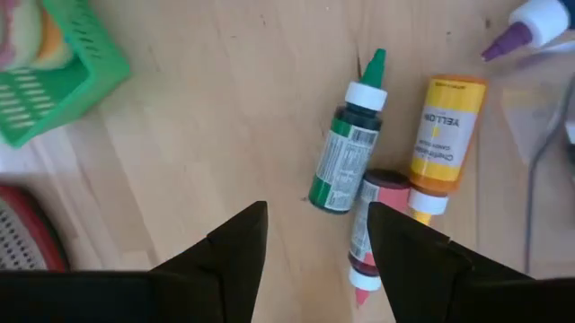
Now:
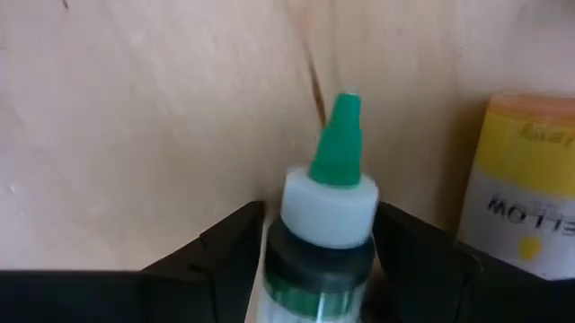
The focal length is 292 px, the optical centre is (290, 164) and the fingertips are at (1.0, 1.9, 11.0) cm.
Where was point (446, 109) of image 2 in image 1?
[416, 84]
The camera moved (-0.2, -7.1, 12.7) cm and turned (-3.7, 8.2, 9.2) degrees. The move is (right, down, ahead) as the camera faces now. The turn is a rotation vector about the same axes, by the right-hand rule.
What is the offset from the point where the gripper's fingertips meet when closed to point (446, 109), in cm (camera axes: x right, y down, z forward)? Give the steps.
In image 1: (416, 84)
Lens distortion: small
With the camera's turn undone = (416, 84) rotated by (3.7, -8.2, -9.2) degrees = (356, 52)
Parallax in x = 356 - 446 = -90 px
Pixels from centre = 356 - 290 = 66 px
Depth = (focal length * move right - pixels from centre * move ahead) / parallax = (292 * (-0.2) - 66 * 12.7) / (-90) = (-58.4 - 838.2) / (-90) = -896.6 / (-90) = 10.0 cm
Right of the camera = (x - centre x) * depth / focal length = (446 - 290) * 10.0 / 292 = 5.3 cm
Down from the camera = (y - centre y) * depth / focal length = (109 - 164) * 10.0 / 292 = -1.9 cm
Offset = (right, down, depth) - fingertips = (5.3, -1.9, 10.0) - (1.0, 1.9, 11.0) = (4.3, -3.8, -1.0) cm
Between the fingers? no
